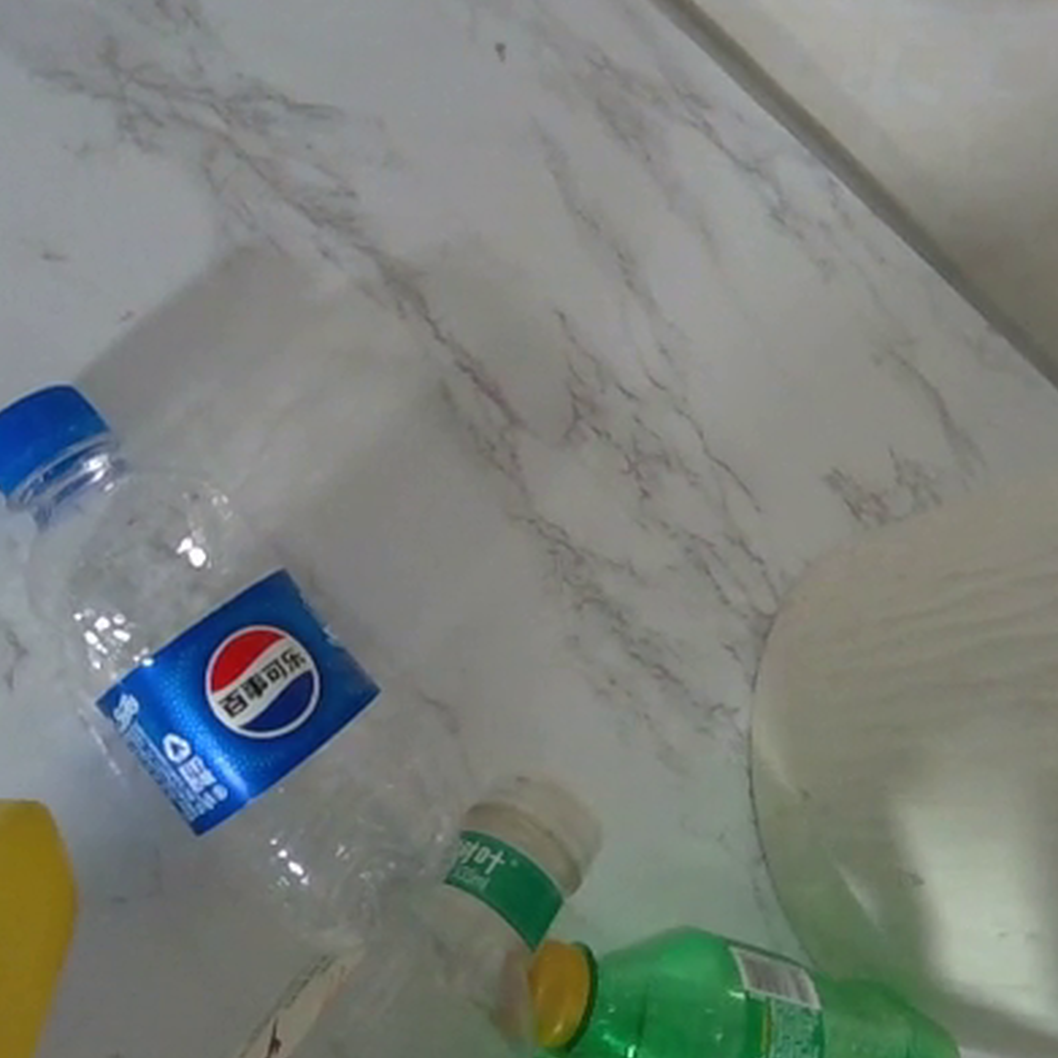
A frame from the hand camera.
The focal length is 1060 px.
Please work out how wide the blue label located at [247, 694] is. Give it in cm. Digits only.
5.3

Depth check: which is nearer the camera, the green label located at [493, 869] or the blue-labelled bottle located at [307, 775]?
blue-labelled bottle

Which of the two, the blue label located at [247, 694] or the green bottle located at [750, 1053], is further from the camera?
green bottle

